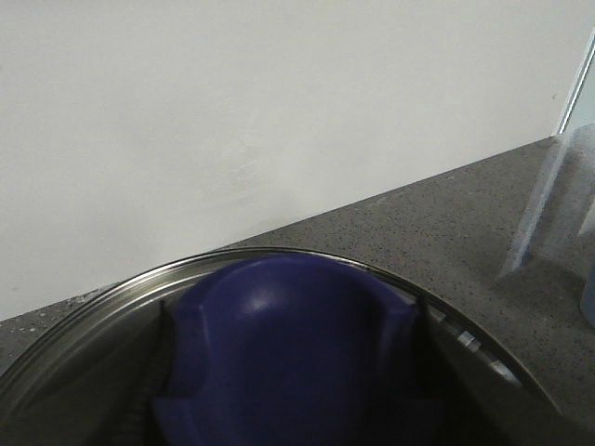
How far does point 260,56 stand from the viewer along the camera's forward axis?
0.360 m

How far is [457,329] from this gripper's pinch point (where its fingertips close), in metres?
0.085

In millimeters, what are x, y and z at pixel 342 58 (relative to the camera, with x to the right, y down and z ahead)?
(39, -129, 404)

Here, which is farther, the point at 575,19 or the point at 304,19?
the point at 575,19

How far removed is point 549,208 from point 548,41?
0.694 feet

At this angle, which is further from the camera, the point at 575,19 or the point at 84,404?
the point at 575,19

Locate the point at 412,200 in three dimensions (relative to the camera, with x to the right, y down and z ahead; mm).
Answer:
(127, -5, 511)

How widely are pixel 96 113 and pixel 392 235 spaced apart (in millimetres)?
290

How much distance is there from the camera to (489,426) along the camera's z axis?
0.240ft

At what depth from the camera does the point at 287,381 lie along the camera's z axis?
112mm

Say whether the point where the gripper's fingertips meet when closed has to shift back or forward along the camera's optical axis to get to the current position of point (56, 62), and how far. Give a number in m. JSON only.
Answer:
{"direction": "forward", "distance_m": 0.169}

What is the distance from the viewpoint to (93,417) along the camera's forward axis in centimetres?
6.0

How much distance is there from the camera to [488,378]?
83 mm

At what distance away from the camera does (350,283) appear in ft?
0.396

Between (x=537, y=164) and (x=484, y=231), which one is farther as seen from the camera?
(x=537, y=164)

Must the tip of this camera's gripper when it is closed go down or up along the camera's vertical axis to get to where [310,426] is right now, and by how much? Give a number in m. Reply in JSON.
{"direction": "down", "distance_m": 0.018}

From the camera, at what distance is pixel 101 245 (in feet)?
1.198

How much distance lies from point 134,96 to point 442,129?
1.161 feet

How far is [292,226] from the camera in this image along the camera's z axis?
0.462 meters

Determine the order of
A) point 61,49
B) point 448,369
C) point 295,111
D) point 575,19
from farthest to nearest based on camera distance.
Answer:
point 575,19
point 295,111
point 61,49
point 448,369

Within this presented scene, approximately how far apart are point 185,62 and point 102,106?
65 mm

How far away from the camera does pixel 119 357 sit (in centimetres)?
7.6

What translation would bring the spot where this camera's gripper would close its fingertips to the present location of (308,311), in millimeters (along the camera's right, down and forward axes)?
(3, -5, 4)

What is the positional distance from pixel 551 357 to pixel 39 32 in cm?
41.8

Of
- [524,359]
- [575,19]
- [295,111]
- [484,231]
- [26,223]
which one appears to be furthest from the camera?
[575,19]

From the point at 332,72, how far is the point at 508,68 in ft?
0.864

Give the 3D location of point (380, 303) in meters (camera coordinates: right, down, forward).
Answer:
(0.021, 0.025, 0.114)
